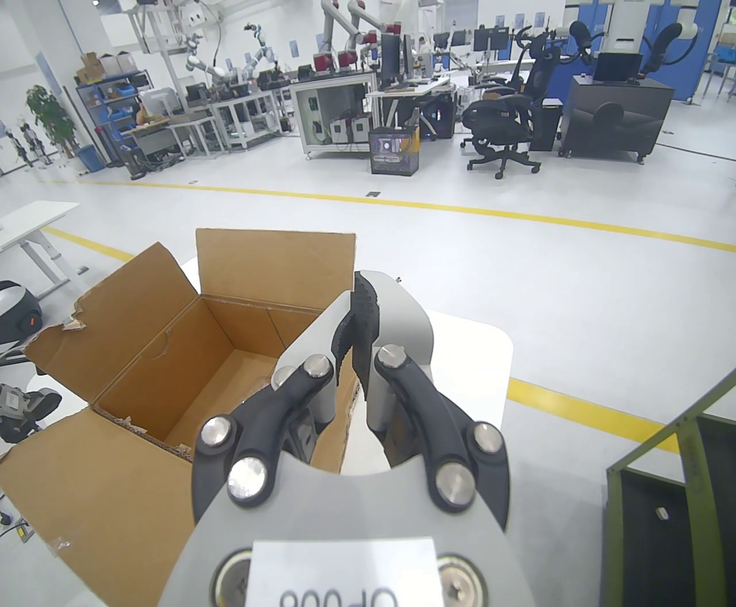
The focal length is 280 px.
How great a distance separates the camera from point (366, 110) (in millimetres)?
3392

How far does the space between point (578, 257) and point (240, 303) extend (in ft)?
6.260

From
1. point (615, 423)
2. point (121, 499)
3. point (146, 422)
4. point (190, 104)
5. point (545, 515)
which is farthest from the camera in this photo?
point (190, 104)

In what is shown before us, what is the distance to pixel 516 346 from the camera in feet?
3.949

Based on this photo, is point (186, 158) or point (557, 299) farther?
point (186, 158)

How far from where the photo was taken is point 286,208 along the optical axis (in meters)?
2.573

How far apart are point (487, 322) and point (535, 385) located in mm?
355

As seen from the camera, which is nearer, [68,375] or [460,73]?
[68,375]

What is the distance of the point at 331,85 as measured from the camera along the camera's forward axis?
3065 millimetres

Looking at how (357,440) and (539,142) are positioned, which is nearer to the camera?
(357,440)

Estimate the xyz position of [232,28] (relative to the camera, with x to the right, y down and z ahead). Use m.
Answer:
(-2.168, -4.711, 4.536)

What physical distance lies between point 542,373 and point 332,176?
9.075 ft

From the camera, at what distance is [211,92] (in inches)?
163.31

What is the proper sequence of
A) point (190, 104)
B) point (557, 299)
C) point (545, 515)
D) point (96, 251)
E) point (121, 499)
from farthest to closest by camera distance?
point (190, 104) → point (96, 251) → point (557, 299) → point (545, 515) → point (121, 499)

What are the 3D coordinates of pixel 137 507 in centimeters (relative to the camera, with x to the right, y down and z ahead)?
(-19.7, 19.4, 23.3)

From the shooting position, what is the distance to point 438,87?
2.970 metres

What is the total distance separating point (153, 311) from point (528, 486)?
3.675 feet

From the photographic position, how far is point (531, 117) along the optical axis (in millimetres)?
2424

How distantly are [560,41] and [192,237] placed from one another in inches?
141.18

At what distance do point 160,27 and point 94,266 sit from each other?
4.576m

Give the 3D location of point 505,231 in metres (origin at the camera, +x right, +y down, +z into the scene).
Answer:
(1.033, -0.430, 1.857)

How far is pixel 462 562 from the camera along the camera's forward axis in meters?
0.046

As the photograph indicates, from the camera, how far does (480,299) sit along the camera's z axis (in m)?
1.434
